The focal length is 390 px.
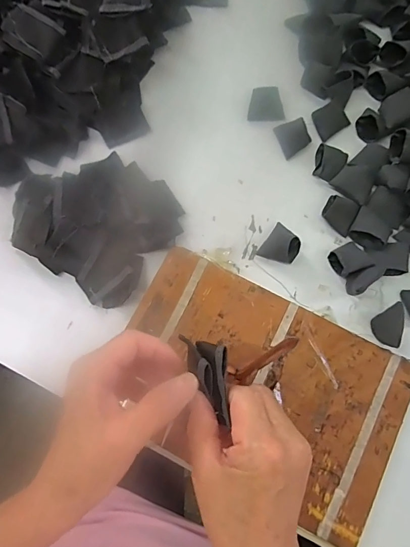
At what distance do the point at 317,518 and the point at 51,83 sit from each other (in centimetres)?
50.6

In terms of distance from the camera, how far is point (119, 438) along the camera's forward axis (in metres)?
0.211

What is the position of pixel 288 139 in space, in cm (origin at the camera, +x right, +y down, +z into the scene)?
(9.6, -15.5, 45.6)

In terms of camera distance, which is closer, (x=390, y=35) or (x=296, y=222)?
(x=296, y=222)

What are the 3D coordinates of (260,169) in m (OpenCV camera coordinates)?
(0.064, -0.120, 0.454)

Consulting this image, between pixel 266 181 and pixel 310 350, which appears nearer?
pixel 310 350

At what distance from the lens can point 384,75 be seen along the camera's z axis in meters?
0.463

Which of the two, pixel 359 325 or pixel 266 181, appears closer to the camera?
pixel 359 325

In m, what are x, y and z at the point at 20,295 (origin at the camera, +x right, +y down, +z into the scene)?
(-0.189, 0.023, 0.405)

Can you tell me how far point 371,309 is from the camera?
40.9 centimetres

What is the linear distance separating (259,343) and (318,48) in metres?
0.369

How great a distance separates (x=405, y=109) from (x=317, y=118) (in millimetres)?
94

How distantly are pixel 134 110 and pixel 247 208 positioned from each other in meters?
0.173

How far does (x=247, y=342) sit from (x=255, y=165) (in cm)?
20.5

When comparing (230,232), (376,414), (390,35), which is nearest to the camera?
(376,414)

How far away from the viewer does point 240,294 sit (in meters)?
0.397

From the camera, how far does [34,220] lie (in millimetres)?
400

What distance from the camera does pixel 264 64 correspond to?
49.2cm

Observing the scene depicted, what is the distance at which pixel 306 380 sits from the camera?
0.376m

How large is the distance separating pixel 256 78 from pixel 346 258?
0.842ft

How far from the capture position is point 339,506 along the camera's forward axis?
348 millimetres

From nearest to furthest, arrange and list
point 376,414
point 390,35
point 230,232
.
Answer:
point 376,414 < point 230,232 < point 390,35

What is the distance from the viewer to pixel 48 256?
1.287 ft
